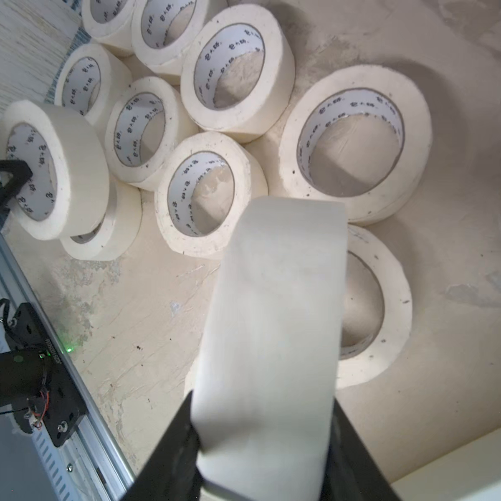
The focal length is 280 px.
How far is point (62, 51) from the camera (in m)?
0.47
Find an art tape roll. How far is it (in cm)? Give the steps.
Pixel: (366, 89)
Edge pixels: (291, 111), (423, 169)
Span in pixels = √((423 − 291)² + (169 − 111)²) = 144 px
Physical span ≈ 11.6 cm
Distance from the camera = focal length × physical span / span in pixels = 280 × 11.6 / 144 = 22.6 cm
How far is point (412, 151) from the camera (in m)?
0.20
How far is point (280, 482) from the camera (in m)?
0.06
